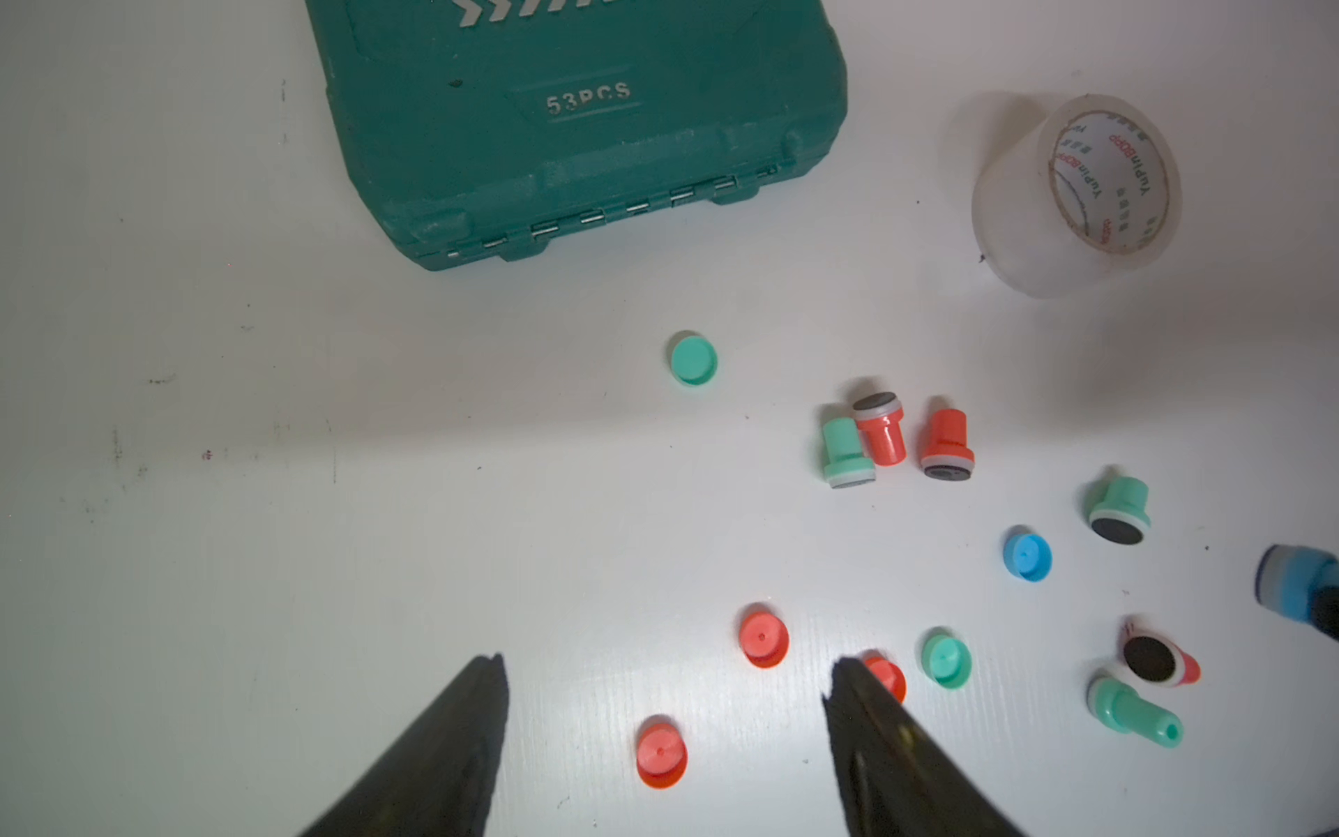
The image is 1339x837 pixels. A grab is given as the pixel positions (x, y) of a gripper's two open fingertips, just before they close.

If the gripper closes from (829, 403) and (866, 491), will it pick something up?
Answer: Yes

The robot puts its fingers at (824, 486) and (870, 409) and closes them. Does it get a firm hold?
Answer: No

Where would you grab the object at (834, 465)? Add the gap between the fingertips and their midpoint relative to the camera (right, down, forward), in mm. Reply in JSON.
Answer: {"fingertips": [[845, 381], [860, 500]], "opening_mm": 65, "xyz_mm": [106, 12, 270]}

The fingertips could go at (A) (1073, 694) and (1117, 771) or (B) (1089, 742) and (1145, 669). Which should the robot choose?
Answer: B

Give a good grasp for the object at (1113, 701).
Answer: [[1092, 671], [1142, 741]]

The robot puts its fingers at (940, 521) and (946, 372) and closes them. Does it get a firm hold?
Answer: Yes

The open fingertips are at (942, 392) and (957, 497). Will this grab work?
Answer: Yes

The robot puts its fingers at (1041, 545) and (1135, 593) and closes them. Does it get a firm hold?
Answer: No

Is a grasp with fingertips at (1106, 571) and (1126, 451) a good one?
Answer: Yes

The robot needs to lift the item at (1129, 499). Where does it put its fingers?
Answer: [[1100, 559], [1130, 462]]

